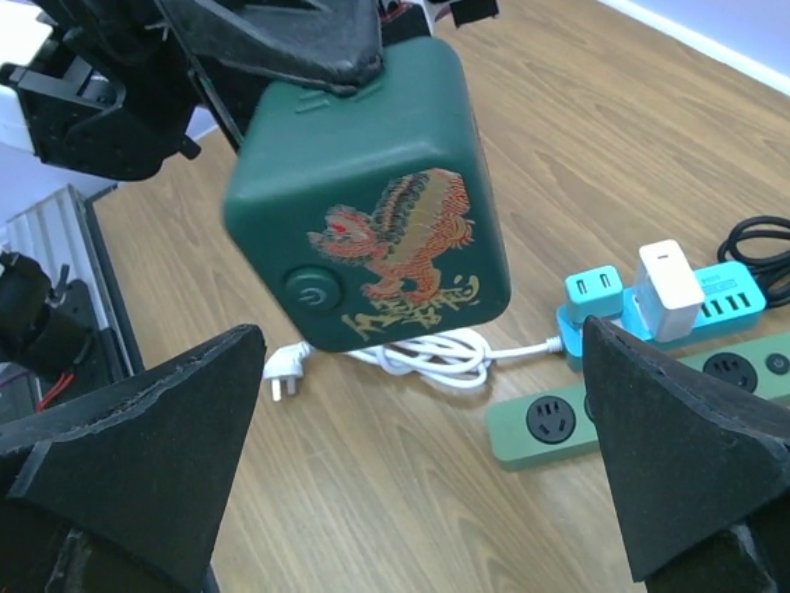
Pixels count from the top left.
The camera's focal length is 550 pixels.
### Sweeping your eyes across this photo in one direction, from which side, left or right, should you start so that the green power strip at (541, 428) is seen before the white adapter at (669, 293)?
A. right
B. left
B. left

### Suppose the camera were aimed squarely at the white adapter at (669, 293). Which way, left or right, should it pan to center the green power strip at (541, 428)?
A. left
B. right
A. left

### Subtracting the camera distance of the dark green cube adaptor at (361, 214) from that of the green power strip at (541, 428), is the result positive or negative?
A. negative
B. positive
B. positive

